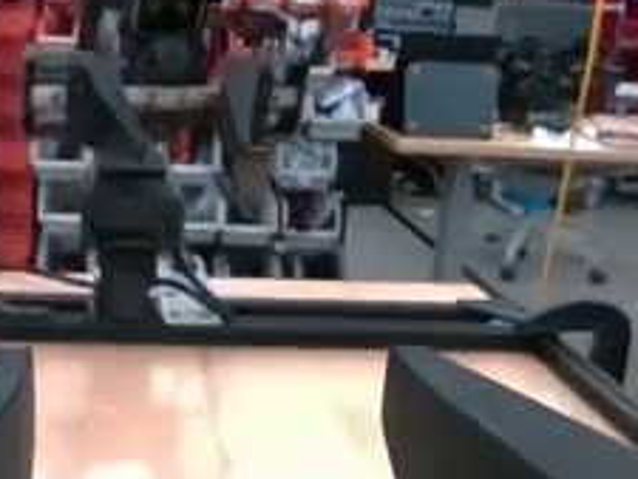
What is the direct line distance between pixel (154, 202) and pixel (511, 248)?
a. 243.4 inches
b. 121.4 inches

b. 121.4 inches

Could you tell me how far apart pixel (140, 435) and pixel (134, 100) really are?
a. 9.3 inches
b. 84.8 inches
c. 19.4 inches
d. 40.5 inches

a. 9.3 inches

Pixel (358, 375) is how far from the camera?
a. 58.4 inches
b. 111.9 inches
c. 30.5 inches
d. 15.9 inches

c. 30.5 inches

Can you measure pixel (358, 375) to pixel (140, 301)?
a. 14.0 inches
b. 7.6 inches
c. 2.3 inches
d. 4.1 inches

b. 7.6 inches

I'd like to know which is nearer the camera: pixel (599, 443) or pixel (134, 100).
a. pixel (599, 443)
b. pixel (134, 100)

a. pixel (599, 443)

